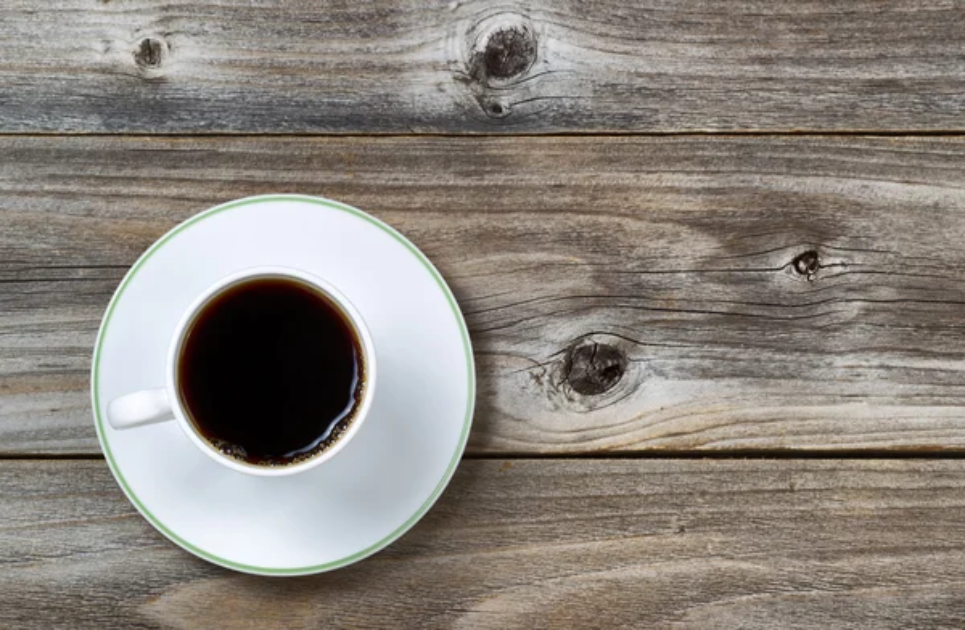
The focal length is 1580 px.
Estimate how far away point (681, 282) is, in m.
0.676
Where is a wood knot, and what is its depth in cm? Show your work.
Position in the image: (502, 50)
Endpoints: (478, 82), (525, 18)
Size in pixels = √((525 - 478)² + (82 - 18)²) = 79 px
Actual size ≈ 3.4 cm
Distance = focal length × actual size / size in pixels = 1580 × 3.4 / 79 = 68.0 cm
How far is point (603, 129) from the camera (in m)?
0.678
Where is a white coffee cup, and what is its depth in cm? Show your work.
Position in the image: (172, 402)
Endpoints: (108, 421), (369, 335)
Size in pixels = √((369 - 108)² + (421 - 335)²) = 275 px
Actual size ≈ 10.2 cm
Distance = focal length × actual size / size in pixels = 1580 × 10.2 / 275 = 58.6 cm
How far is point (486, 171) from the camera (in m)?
0.675
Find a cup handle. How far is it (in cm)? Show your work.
Position in the image: (140, 409)
Endpoints: (108, 415), (169, 402)
Size in pixels = √((169 - 108)² + (415 - 402)²) = 62 px
Actual size ≈ 2.3 cm
Distance = focal length × actual size / size in pixels = 1580 × 2.3 / 62 = 58.6 cm
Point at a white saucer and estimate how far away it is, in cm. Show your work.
Position in the image: (378, 449)
Endpoints: (279, 574), (307, 198)
Size in pixels = √((307 - 279)² + (574 - 198)²) = 377 px
Actual size ≈ 15.3 cm
Distance = focal length × actual size / size in pixels = 1580 × 15.3 / 377 = 64.1 cm
